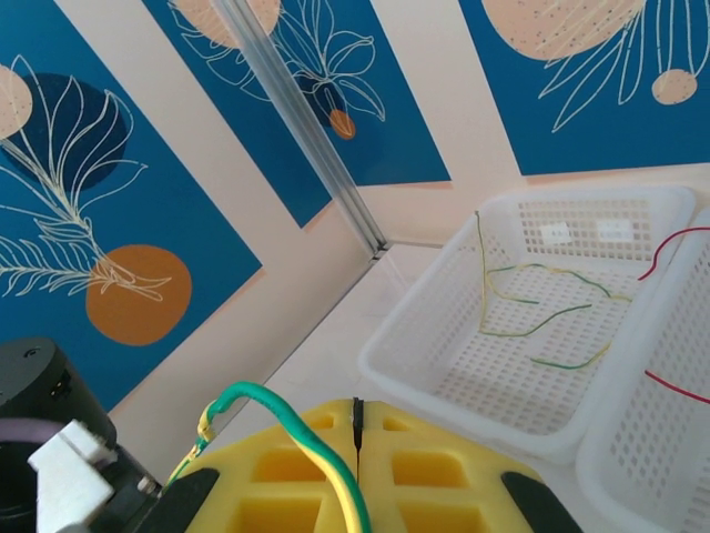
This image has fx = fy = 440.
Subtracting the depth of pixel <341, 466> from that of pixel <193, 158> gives 66.0 cm.
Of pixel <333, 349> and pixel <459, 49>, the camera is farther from pixel <333, 349>.
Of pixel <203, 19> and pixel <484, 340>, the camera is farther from pixel <203, 19>.
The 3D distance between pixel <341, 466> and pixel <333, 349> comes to 67.8 cm.
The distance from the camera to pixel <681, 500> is 34.2 cm.
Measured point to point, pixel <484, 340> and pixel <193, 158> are 54.0 cm apart.
